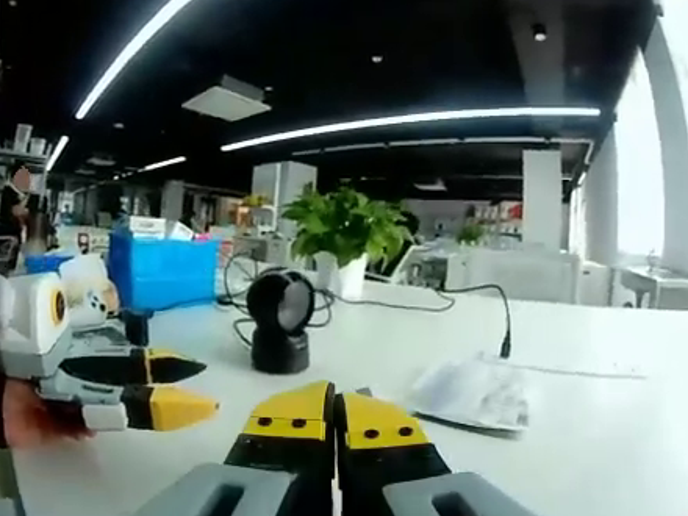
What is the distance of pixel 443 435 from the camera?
0.939 ft

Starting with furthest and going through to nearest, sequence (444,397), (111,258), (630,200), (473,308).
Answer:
(630,200) > (473,308) > (111,258) > (444,397)

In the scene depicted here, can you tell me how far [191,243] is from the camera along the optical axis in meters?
0.669

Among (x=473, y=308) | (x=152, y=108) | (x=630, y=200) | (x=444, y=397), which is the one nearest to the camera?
(x=444, y=397)

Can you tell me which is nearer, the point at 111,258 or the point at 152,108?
the point at 111,258

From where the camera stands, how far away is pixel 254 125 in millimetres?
4747

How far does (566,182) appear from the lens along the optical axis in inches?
201.76

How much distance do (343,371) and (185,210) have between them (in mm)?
5703

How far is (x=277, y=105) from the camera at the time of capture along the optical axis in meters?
4.112

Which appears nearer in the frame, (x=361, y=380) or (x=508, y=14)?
(x=361, y=380)

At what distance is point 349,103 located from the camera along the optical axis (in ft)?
13.104

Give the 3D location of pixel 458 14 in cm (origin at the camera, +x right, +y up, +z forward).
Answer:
(93.9, 196.2, 204.7)

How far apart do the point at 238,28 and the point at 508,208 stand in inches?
192.15

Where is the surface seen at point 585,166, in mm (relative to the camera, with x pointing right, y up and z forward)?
(4249, 1510, 4536)

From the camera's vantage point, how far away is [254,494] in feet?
0.177

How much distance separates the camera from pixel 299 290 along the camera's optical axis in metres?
0.441

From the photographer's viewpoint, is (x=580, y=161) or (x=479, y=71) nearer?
(x=479, y=71)

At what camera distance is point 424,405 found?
336 mm

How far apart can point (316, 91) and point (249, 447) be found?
421.7 centimetres

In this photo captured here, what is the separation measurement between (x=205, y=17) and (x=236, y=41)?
46.5 centimetres

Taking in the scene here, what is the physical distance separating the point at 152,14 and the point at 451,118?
3636 mm

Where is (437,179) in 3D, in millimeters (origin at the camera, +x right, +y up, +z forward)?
(1637, 1371, 5553)

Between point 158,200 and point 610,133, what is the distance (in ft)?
24.032
